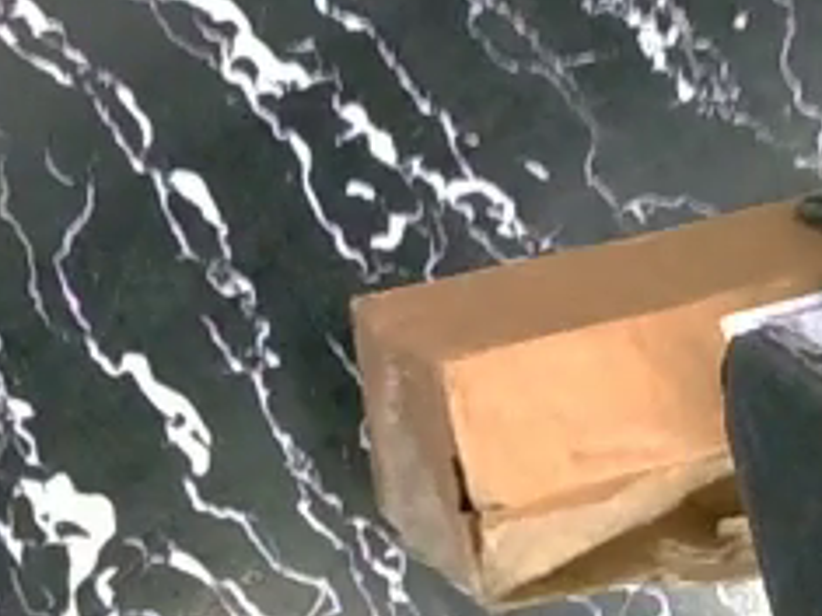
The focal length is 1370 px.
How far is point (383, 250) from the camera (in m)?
0.532
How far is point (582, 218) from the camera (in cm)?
53.2
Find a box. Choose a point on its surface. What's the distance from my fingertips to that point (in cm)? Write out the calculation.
Where the fingertips would meet: at (330, 337), depth: about 14.9 cm
Box: at (540, 390), depth: about 35.9 cm
Forward = object depth - fingertip depth = 35.9 - 14.9 = 21.0 cm
Right of the fingertips: about 5.3 cm
Down from the fingertips: about 4.1 cm
Total distance = sqrt(forward^2 + right^2 + down^2) = sqrt(21.0^2 + 5.3^2 + 4.1^2) = 22.0 cm
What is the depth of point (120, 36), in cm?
55.3
